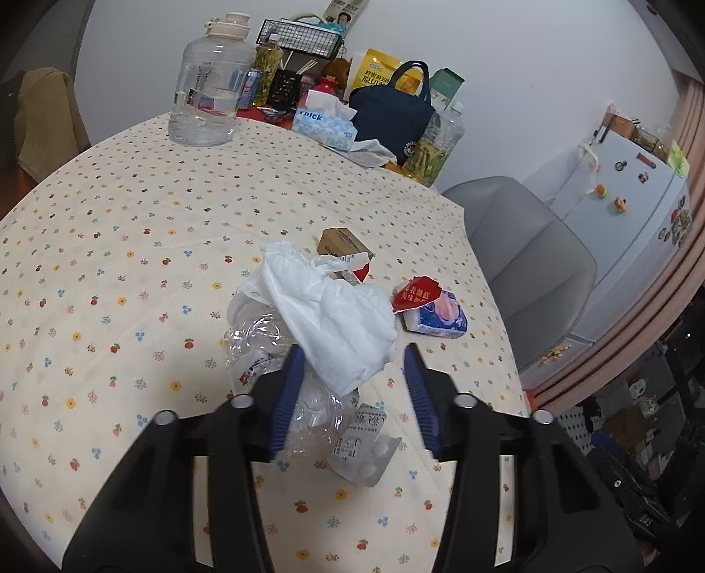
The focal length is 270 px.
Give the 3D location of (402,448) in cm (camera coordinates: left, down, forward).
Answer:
(-3.6, 11.8, 16.3)

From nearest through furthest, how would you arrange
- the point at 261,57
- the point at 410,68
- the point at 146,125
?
the point at 146,125 < the point at 261,57 < the point at 410,68

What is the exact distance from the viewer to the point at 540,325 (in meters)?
0.48

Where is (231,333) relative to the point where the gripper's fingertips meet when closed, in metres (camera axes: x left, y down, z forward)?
(0.068, -0.006, 0.011)

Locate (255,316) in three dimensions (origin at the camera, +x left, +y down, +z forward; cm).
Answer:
(5.5, 2.0, 14.7)

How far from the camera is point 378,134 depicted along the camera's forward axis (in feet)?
1.98

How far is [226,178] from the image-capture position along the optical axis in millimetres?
301

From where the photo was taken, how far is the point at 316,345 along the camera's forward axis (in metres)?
0.12

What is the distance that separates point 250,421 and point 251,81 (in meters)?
0.72

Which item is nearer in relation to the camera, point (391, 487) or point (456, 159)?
point (391, 487)

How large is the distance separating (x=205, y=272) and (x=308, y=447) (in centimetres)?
15.4

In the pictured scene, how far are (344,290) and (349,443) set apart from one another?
0.295 feet

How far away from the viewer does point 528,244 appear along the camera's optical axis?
577mm

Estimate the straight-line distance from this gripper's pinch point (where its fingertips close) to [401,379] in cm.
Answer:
9.7

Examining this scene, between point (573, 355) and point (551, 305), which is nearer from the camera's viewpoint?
point (551, 305)

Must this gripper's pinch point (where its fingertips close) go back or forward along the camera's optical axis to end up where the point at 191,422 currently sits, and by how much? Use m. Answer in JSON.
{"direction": "back", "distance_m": 0.064}

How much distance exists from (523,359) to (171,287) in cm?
61.6

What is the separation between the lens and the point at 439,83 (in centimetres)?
70.3

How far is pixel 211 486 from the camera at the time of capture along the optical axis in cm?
4.2

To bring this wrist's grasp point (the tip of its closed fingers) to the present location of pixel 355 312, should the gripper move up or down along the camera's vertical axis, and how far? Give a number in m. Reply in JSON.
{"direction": "up", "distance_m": 0.020}

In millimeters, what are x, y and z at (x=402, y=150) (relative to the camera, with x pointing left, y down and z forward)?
(-130, -336, 626)

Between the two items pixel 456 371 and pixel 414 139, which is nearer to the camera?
pixel 456 371

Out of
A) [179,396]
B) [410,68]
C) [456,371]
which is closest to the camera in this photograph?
[179,396]

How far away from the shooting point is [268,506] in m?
0.11

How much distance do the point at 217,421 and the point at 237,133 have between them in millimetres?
508

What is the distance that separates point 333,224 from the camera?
1.046ft

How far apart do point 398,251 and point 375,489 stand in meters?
0.27
